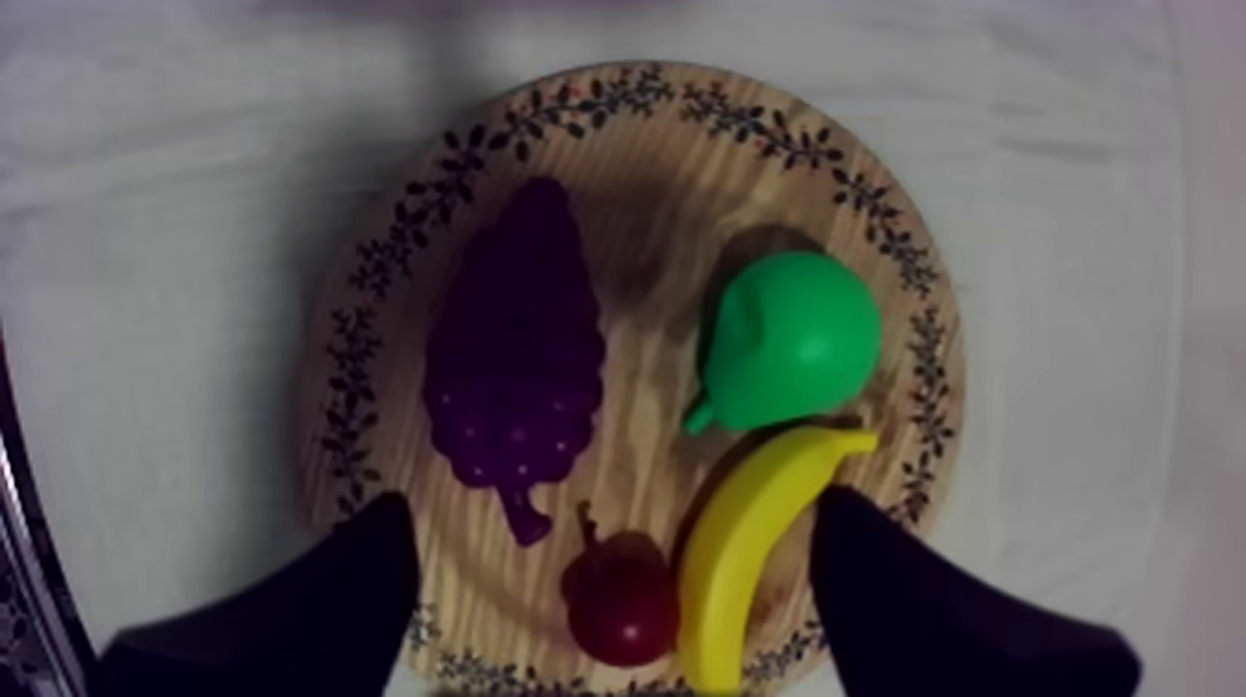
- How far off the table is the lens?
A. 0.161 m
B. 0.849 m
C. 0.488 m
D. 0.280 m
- D
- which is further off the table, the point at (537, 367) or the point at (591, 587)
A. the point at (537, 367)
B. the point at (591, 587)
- A
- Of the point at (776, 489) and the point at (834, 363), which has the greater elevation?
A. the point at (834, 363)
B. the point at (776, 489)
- A
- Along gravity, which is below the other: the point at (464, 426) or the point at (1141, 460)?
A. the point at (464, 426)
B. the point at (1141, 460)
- B
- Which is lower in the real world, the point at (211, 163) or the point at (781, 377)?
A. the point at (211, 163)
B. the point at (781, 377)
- A
